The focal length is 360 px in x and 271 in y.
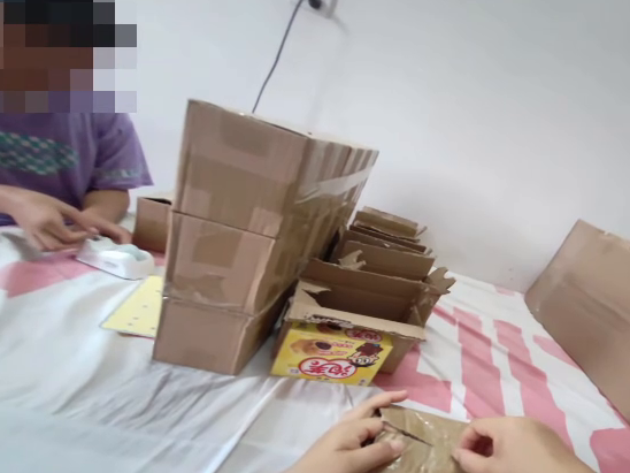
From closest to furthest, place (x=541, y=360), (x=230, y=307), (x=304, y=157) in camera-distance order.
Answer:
(x=304, y=157)
(x=230, y=307)
(x=541, y=360)

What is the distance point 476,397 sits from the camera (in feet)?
1.809

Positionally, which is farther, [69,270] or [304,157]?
[69,270]

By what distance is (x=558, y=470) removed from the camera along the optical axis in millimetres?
192

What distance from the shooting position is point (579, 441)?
1.500 feet

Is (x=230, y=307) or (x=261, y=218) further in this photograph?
(x=230, y=307)

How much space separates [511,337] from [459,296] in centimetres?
27.1

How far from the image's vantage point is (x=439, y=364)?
0.640 meters

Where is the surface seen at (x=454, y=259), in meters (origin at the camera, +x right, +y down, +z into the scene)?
(0.526, 0.101, 1.313)

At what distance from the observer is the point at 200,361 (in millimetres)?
546

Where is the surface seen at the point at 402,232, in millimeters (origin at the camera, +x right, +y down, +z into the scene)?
(266, -23, 1103)

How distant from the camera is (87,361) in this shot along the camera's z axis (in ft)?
1.800

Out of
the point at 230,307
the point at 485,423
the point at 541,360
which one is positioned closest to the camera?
the point at 485,423

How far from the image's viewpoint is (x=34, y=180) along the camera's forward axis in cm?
103.3

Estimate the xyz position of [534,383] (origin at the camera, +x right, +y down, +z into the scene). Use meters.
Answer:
(0.454, 0.404, 0.616)

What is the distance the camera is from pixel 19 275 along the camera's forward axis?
0.750 metres

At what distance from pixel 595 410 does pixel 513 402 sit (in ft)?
0.701

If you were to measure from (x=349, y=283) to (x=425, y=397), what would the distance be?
0.289m

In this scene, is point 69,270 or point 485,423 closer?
point 485,423

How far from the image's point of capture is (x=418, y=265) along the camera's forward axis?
30.59 inches

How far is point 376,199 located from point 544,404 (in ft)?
3.348

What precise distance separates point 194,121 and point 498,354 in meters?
0.757

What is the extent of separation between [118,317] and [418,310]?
0.463m
